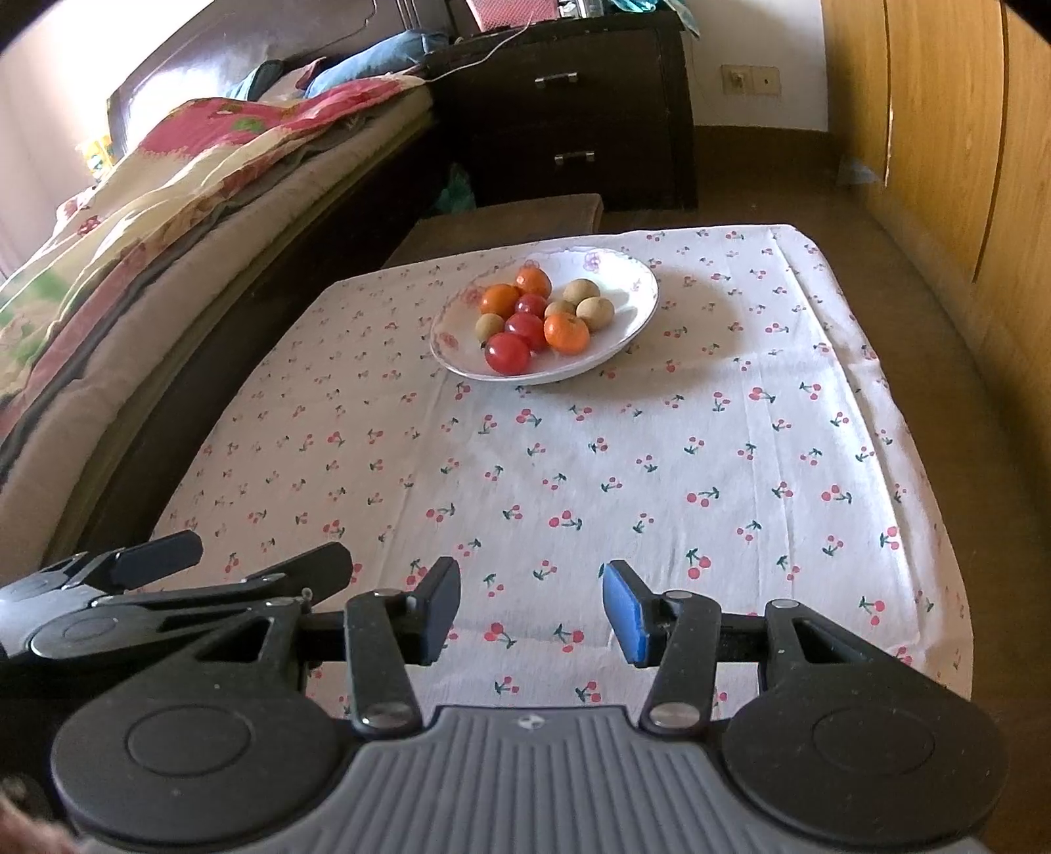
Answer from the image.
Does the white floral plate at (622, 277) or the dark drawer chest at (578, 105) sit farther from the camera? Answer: It's the dark drawer chest.
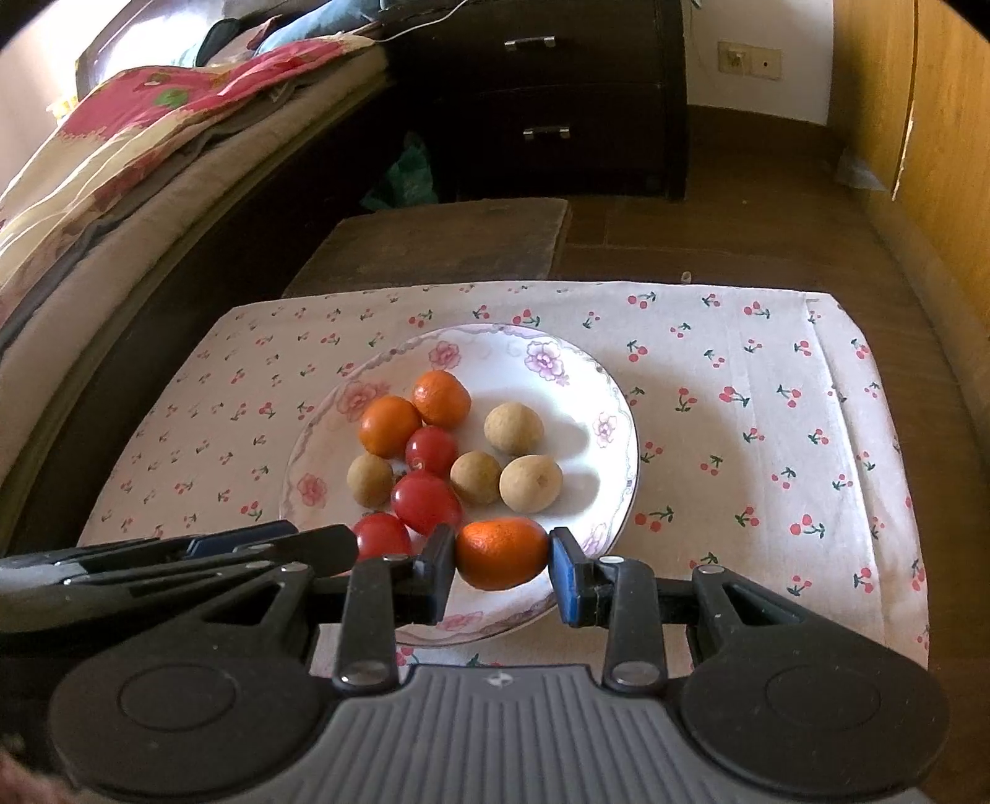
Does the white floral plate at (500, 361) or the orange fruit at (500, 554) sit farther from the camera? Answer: It's the white floral plate.
